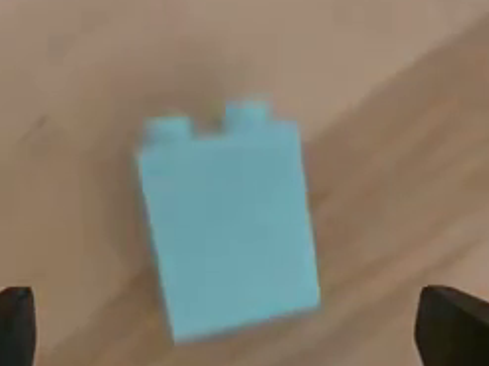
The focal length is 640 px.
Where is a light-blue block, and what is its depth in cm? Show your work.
Location: (226, 230)
Edges: (215, 129), (247, 325)
Size in the image = sqrt((247 - 215)**2 + (325 - 129)**2) = 199 px
Physical size ~ 4.0 cm
Distance from the camera = focal length * physical size / size in the image = 640 * 4.0 / 199 = 12.9 cm
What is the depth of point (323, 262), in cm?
15.5
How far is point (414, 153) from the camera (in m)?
0.153
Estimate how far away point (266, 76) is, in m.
0.142
